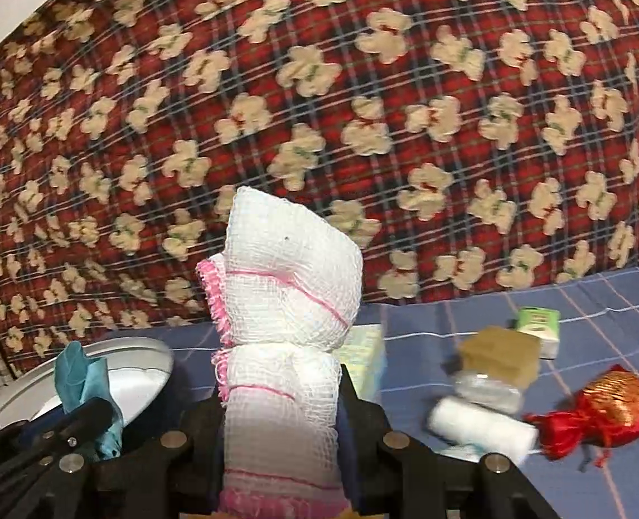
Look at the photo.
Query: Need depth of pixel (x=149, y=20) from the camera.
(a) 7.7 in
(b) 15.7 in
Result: b
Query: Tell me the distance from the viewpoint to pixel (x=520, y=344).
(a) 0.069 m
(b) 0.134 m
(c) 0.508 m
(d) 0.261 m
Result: d
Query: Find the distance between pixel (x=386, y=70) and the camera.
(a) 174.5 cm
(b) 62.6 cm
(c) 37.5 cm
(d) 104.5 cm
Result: c
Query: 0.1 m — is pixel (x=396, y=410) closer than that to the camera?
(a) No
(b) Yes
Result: a
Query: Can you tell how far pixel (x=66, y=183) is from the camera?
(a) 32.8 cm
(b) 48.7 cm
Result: b
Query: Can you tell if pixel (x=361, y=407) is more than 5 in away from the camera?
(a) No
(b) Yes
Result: a
